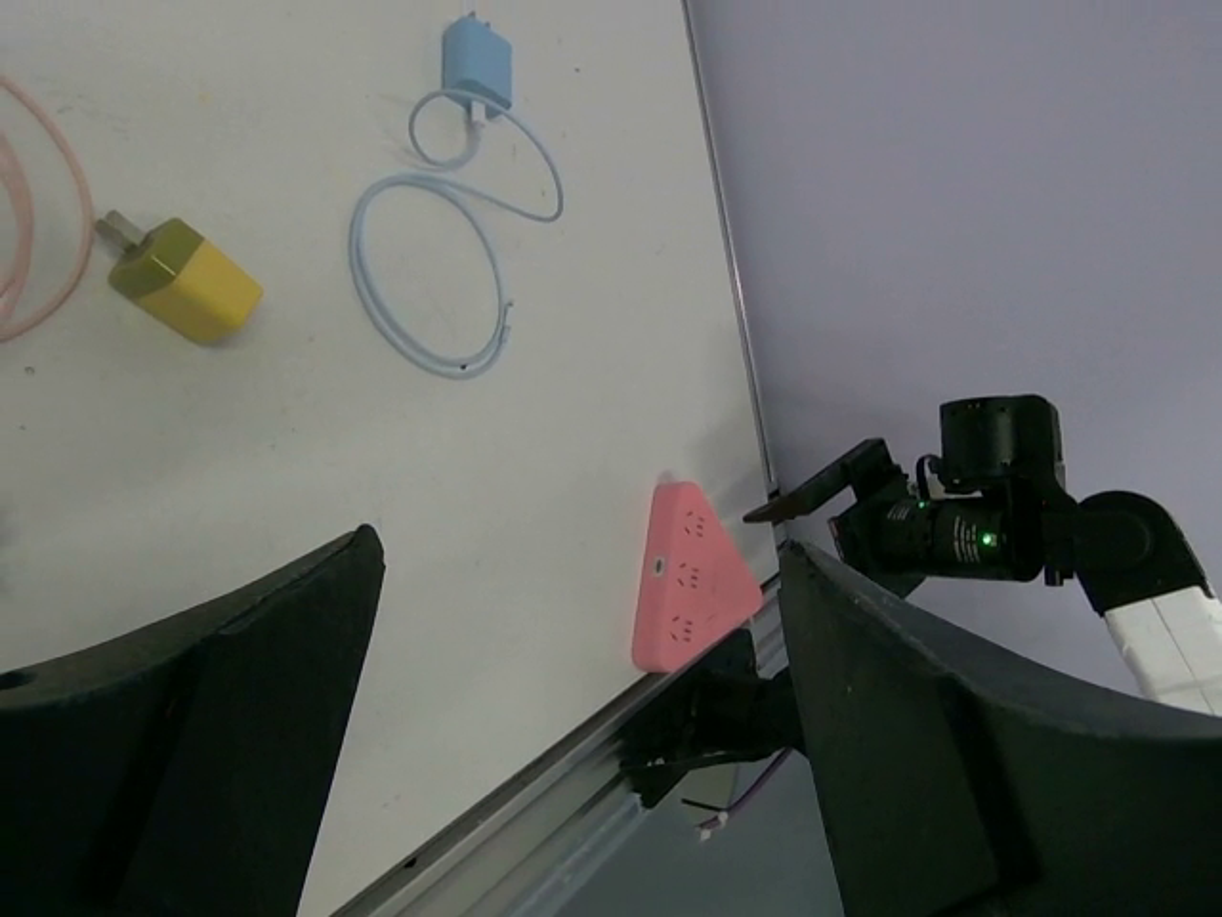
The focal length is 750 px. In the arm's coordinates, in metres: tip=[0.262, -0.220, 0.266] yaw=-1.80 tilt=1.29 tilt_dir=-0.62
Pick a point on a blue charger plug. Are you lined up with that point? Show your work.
Blue charger plug: at (478, 58)
Where the gripper would land if lowered straight down: (98, 582)
Gap right in the picture ≈ 0.147 m
Gap up in the picture ≈ 0.329 m
Picture right, in the arm's axes = (cos(yaw), sin(yaw)) = (cos(-1.80), sin(-1.80)) = (-0.227, -0.974)
Picture up, in the arm's axes = (-sin(yaw), cos(yaw)) = (0.974, -0.227)
Move = gap right × picture right + gap up × picture up = 0.147 × (-0.227, -0.974) + 0.329 × (0.974, -0.227) = (0.287, -0.218) m
Goal = tip + move = (0.262, -0.220) + (0.287, -0.218) = (0.549, -0.438) m
Distance to move = √(0.287² + (-0.218)²) = 0.360 m
Lined up (within 0.02 m)? 0.360 ≥ 0.02, so no
